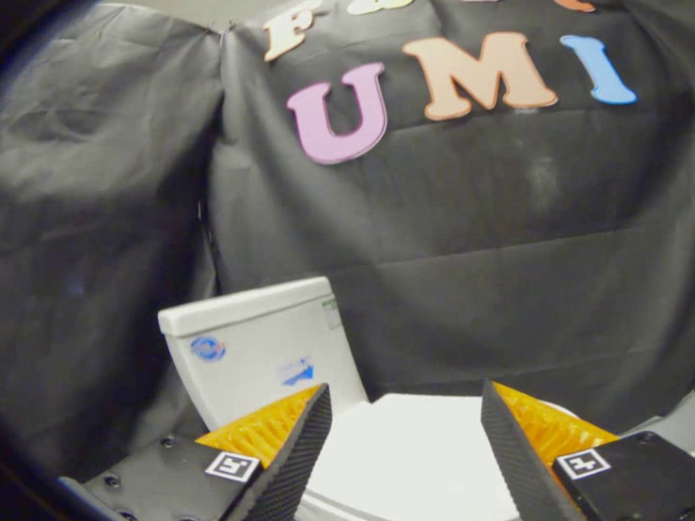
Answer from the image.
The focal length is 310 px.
Prompt: For this image, determine the depth of the surface at (559, 393). In metres, please. Leave out the unit.
Response: 0.583

Prompt: camera to the surface at (441, 120) distance pls
In metres, please. Leave out the unit.
Response: 0.652

Prompt: Between the surface at (522, 74) and the surface at (153, 264), which is further from where the shot was taken?
Response: surface at (153, 264)

Prompt: Range to the booth wall at (481, 230), in metres? Leave out the unit.
Response: 0.652

Prompt: distance from camera to the surface at (497, 338), in metres? Leave out the unit.
Response: 0.650

Prompt: Give the depth of the surface at (407, 315) relative to the camera. In metres, please. Leave out the unit.
Response: 0.734

Prompt: Estimate, in the real 3D scene, the distance from the surface at (559, 393) to the booth wall at (481, 230). In metres, please. Leave out the unit.
Response: 0.533

